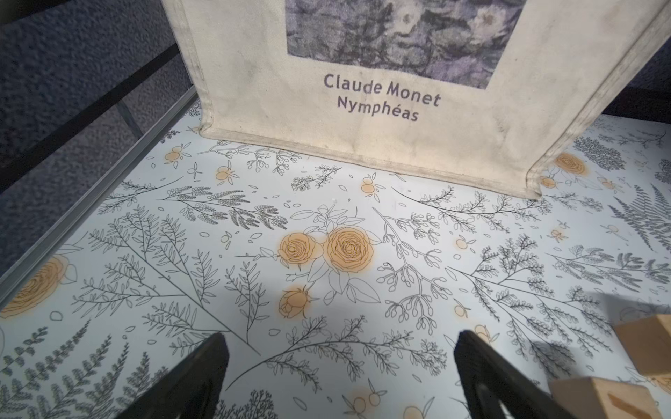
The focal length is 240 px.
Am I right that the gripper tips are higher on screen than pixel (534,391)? Yes.
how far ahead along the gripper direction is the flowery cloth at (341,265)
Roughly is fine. Roughly 8 centimetres ahead of the tips.
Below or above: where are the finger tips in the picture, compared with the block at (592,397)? The finger tips appear above the block at (592,397) in the picture.
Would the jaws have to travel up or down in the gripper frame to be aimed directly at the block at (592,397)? Move down.
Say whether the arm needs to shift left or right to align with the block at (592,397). The block at (592,397)? right.
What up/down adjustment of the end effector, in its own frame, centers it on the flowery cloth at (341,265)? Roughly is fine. You'd move 3 centimetres down.
